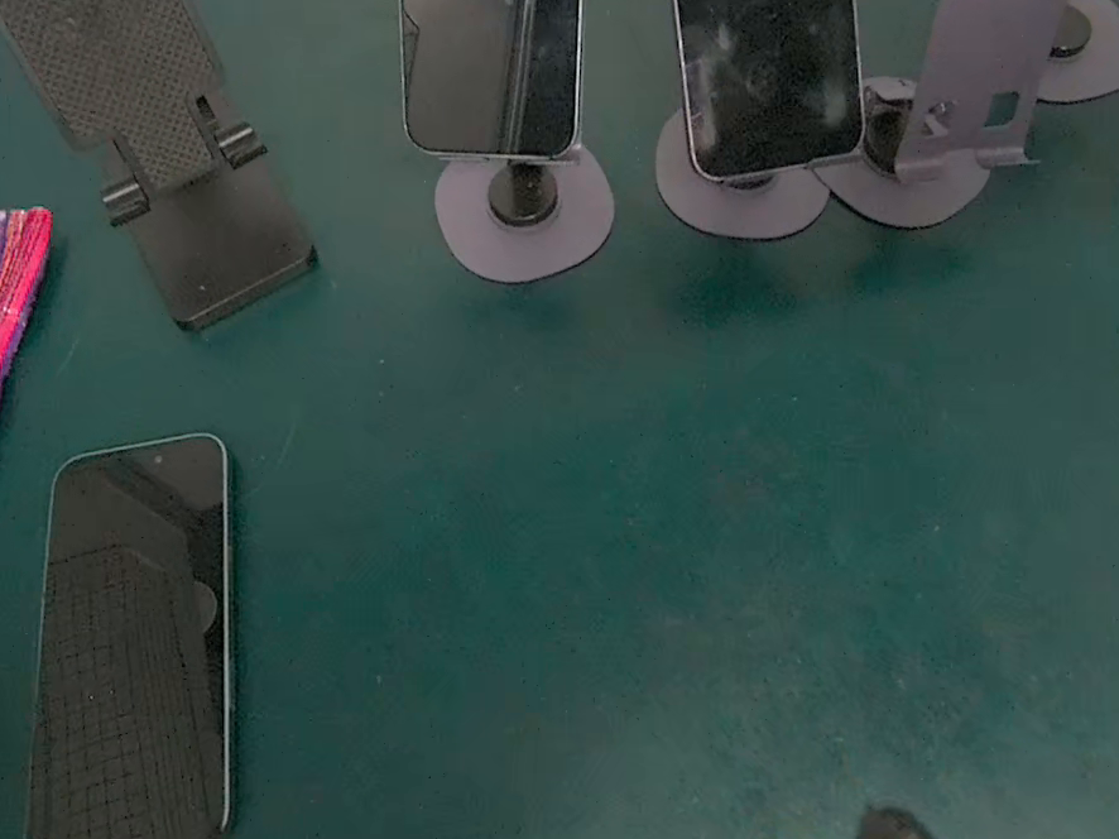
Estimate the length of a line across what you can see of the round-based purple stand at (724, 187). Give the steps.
Physical span ≈ 7.9 cm
Opposite edges: (655, 157), (809, 225)
Apparent span = √((809 - 655)² + (225 - 157)²) = 168 px
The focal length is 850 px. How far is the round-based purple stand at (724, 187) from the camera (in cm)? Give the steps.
Depth = focal length × physical span / apparent span = 850 × 7.9 / 168 = 40.0 cm
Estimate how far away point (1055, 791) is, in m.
0.290
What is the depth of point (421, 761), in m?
0.304
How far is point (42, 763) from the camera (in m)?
0.304
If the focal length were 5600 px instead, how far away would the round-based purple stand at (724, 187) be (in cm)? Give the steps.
Depth = focal length × physical span / apparent span = 5600 × 7.9 / 168 = 263.3 cm
